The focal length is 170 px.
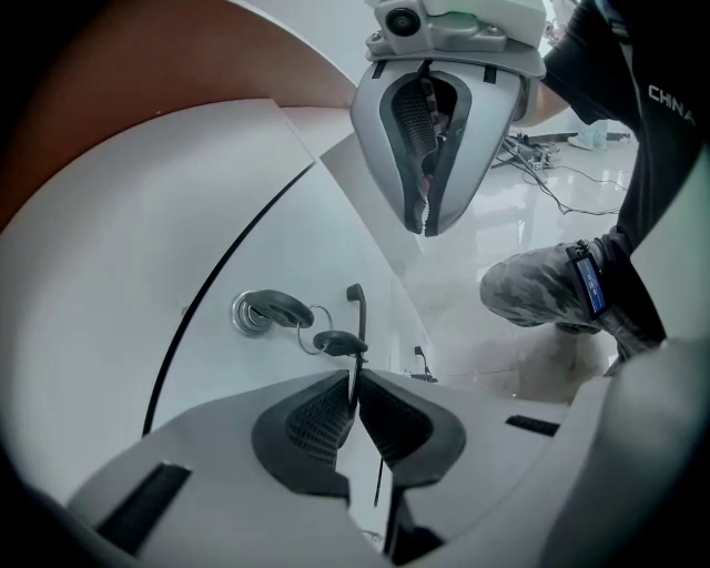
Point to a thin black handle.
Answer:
(363,315)

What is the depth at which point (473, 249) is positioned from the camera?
2.410 feet

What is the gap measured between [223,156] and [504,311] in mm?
493

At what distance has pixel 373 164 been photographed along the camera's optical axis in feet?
0.25

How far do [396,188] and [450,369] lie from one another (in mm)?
649

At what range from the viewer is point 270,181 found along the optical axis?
113 millimetres

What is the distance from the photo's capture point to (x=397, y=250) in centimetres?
90.7

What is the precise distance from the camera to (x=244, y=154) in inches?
3.63

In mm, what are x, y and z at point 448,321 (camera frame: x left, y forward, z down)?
(-377, 618, 146)

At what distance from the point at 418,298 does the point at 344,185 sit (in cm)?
59.8

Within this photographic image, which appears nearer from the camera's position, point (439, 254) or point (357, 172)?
point (357, 172)

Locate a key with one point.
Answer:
(264, 312)

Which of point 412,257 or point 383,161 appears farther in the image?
point 412,257

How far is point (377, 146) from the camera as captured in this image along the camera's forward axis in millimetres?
69

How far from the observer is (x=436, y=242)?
0.89 meters

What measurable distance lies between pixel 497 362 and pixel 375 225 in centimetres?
76.4

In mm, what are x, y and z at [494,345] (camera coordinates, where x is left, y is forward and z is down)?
(-492, 475, 215)

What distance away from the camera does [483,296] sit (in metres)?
0.35

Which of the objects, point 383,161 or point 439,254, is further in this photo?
point 439,254
